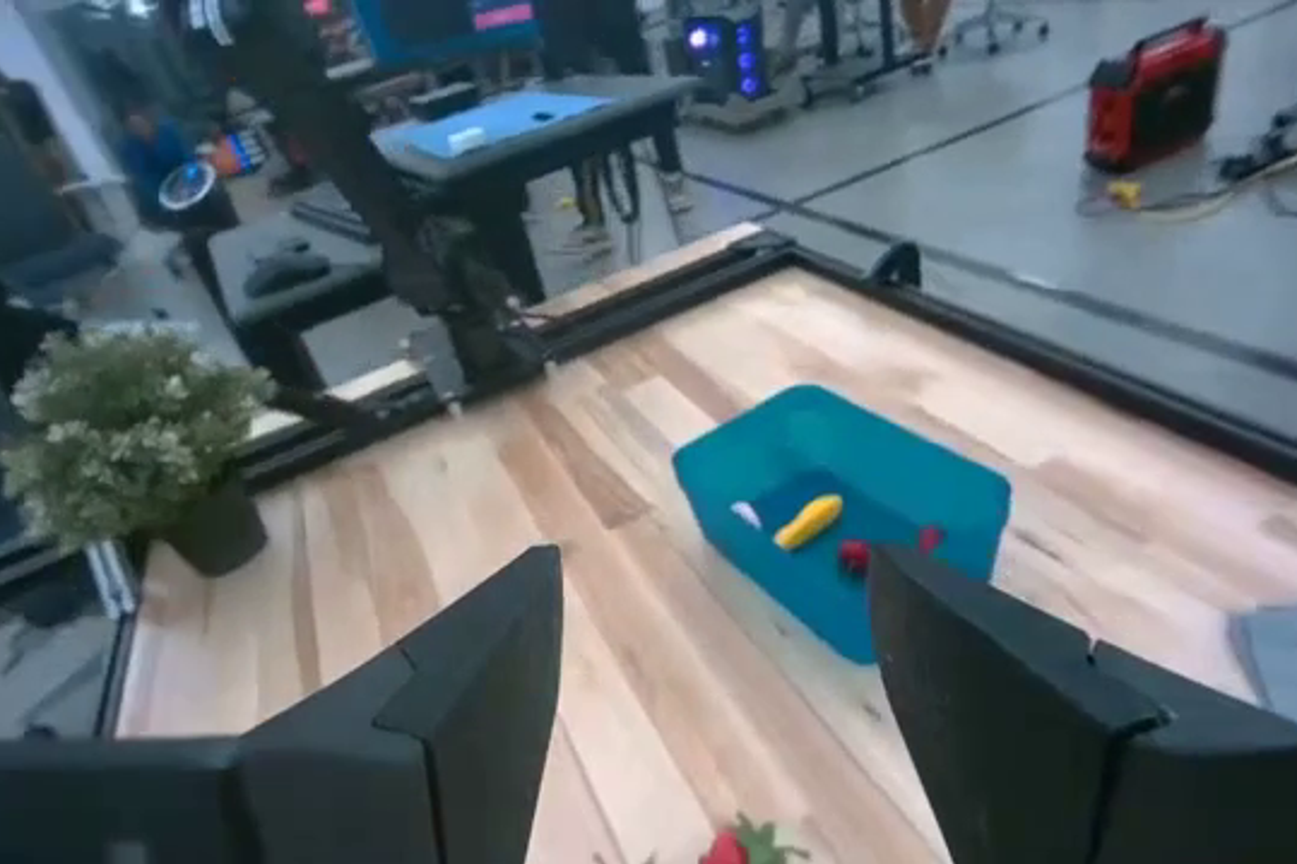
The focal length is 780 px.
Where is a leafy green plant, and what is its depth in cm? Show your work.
Pixel: (123, 434)
Opposite edges: (61, 545), (175, 331)
Apparent span = sqrt((175 - 61)^2 + (545 - 331)^2) = 242 px
True span: about 17.0 cm
Depth = focal length * true span / apparent span = 780 * 17.0 / 242 = 54.8 cm
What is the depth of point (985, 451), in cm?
55.9
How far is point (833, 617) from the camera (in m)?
0.428
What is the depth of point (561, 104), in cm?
128.0
